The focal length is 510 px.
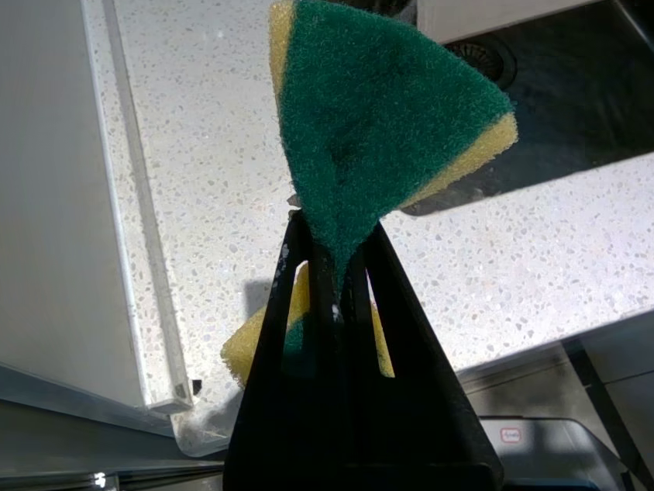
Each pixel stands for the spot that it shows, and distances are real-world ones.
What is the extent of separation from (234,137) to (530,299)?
0.742 feet

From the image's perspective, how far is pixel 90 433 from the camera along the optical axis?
0.23 meters

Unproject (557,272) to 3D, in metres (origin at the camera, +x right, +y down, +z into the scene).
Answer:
(0.143, 0.017, 0.324)

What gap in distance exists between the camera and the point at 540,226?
0.34 meters

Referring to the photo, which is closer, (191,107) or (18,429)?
(18,429)

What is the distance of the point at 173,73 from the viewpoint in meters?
0.39

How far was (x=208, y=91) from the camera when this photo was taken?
380 millimetres

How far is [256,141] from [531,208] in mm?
194

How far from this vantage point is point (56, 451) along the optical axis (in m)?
0.20

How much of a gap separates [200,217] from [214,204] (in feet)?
0.04

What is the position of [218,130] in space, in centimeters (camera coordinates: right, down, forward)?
(-8.0, -8.5, 36.5)

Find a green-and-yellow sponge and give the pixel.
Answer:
(380, 105)

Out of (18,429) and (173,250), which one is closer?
(18,429)

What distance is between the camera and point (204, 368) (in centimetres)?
29.3

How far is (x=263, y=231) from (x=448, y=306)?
0.414 feet

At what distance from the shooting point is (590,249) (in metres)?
0.33

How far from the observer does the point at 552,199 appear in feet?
1.14
